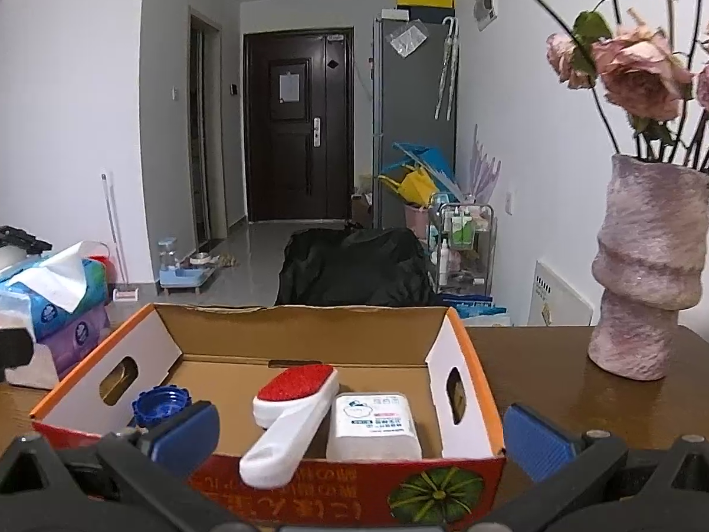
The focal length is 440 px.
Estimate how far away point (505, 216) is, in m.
1.767
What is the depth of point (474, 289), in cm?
200.5
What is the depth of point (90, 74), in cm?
208.8
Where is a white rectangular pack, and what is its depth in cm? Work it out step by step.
Position in the image: (375, 423)
Opposite edges: (330, 427), (415, 427)
Size in pixels = 415 − 330 = 85 px
Actual size ≈ 6.0 cm
Depth = focal length × actual size / size in pixels = 440 × 6.0 / 85 = 31.1 cm
